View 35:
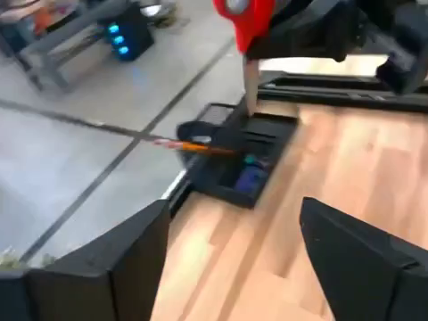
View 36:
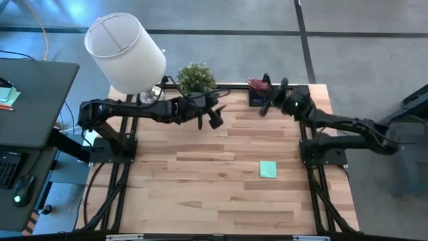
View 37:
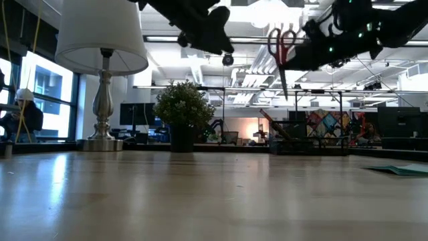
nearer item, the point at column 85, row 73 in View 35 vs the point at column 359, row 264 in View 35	The point at column 359, row 264 in View 35
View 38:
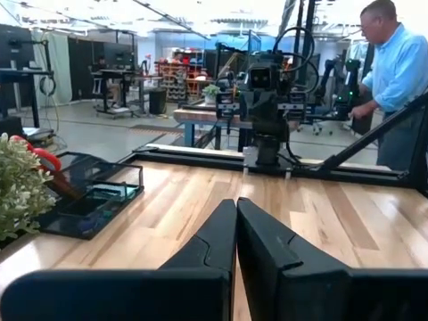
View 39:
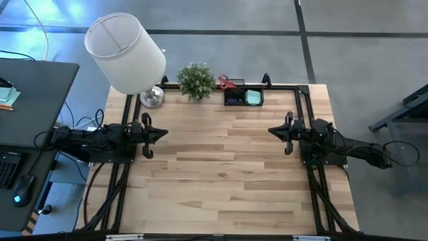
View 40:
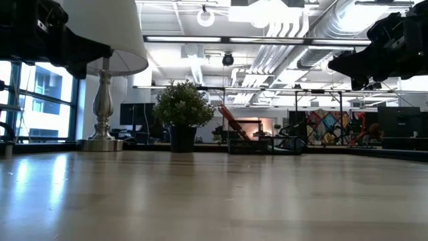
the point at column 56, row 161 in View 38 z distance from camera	0.396m
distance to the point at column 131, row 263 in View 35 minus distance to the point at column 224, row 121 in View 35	-0.371m
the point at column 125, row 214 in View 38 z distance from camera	0.512m
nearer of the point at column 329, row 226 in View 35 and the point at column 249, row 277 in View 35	The point at column 329, row 226 in View 35
